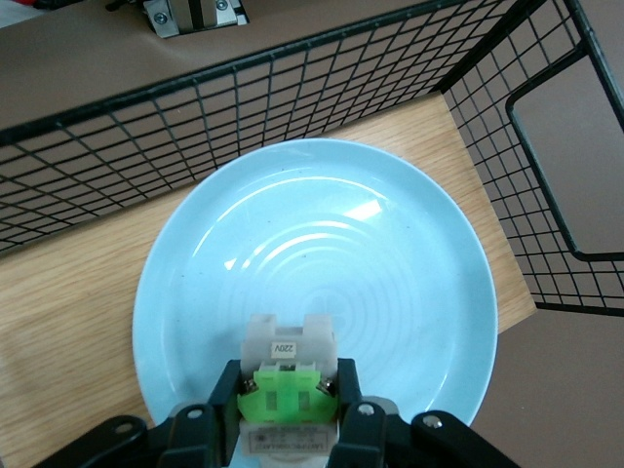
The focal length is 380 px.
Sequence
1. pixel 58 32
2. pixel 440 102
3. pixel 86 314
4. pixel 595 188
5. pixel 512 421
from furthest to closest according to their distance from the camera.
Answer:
pixel 595 188, pixel 512 421, pixel 58 32, pixel 440 102, pixel 86 314

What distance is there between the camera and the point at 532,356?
0.420 meters

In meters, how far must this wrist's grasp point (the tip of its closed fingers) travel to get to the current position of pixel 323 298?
0.053

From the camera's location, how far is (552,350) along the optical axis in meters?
0.424

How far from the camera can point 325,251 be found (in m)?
0.211

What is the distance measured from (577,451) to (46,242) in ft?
1.766

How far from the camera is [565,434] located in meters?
0.417

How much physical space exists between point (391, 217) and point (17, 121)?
0.342 meters

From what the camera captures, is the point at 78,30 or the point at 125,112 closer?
the point at 125,112

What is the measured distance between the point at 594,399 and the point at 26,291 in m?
0.541

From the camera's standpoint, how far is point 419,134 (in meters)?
0.241

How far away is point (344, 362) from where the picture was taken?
6.18 inches

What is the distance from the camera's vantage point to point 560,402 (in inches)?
16.56

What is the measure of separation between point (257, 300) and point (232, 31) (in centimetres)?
31.7

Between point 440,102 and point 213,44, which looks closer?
point 440,102

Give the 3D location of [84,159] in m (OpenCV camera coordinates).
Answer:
(-0.117, -0.040, 0.191)

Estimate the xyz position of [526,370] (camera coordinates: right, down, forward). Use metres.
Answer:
(0.237, 0.148, 0.418)

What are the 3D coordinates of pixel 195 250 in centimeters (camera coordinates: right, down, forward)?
(-6.1, 0.6, 19.4)

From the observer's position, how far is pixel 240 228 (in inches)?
7.93

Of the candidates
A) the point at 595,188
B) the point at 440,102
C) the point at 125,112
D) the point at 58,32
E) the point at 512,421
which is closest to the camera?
the point at 125,112

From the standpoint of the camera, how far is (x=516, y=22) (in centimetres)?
18.4

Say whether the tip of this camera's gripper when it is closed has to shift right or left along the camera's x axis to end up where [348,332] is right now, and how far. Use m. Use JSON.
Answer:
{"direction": "right", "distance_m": 0.029}

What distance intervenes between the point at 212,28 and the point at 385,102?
0.256 m

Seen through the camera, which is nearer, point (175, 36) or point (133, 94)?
point (133, 94)

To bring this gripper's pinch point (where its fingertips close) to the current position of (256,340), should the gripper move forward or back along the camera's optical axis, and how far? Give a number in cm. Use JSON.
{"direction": "back", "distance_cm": 2.3}

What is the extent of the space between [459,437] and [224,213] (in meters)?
0.147

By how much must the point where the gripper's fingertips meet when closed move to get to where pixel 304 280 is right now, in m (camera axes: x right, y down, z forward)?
(0.005, -0.039, 0.041)
